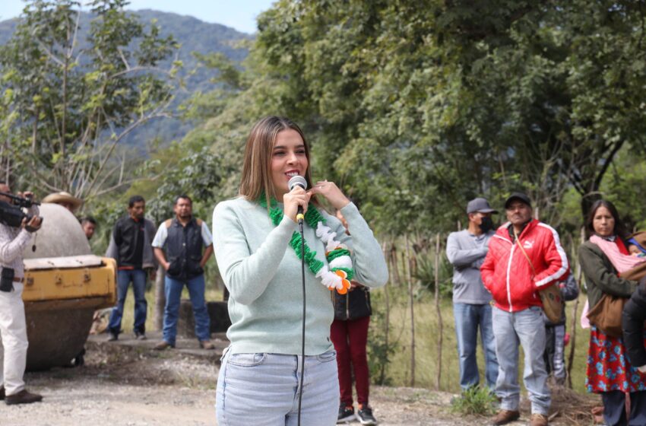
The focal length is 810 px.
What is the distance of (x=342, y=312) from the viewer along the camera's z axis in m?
6.56

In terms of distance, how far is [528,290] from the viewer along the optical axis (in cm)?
650

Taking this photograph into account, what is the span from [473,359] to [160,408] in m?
2.92

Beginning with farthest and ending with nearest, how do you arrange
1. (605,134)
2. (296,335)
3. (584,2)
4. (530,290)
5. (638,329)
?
(605,134)
(584,2)
(530,290)
(638,329)
(296,335)

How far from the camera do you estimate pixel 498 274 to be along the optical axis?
6.73m

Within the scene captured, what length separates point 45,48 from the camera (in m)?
14.5

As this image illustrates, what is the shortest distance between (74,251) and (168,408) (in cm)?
215

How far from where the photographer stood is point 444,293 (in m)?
16.0

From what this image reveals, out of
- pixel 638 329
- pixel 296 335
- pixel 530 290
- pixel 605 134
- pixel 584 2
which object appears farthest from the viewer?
pixel 605 134

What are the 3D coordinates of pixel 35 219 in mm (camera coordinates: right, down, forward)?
(-2419, 54, 6809)

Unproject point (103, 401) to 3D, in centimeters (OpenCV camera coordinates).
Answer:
(-202, 174, 747)

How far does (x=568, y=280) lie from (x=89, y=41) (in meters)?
10.5

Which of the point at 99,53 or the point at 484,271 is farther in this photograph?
the point at 99,53

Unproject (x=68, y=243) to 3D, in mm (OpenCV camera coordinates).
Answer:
(-2654, 320, 8430)

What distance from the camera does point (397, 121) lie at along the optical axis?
58.9ft

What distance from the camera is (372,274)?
297 centimetres

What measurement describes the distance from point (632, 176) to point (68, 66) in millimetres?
16017

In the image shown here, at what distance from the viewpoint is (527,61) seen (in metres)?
9.51

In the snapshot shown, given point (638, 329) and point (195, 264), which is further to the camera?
point (195, 264)

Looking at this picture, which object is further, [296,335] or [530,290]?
[530,290]

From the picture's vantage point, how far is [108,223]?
14.8 metres

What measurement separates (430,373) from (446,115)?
4.59 meters

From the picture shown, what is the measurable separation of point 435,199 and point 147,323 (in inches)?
304
